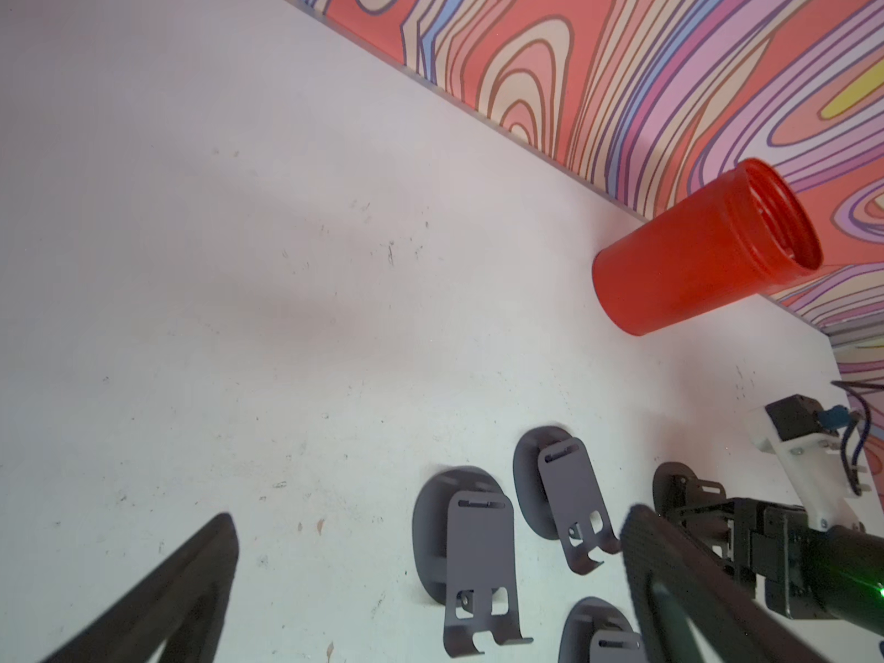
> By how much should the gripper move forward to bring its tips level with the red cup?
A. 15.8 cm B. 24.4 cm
B. 24.4 cm
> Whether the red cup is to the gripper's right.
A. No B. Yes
B. Yes
